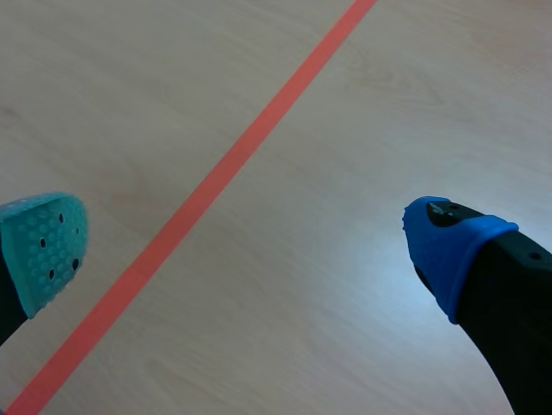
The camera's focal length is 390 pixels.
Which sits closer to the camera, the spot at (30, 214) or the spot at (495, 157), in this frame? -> The spot at (30, 214)
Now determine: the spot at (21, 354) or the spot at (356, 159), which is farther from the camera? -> The spot at (356, 159)
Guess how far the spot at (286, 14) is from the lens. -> ~43.1cm
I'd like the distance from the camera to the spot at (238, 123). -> ~37.1cm
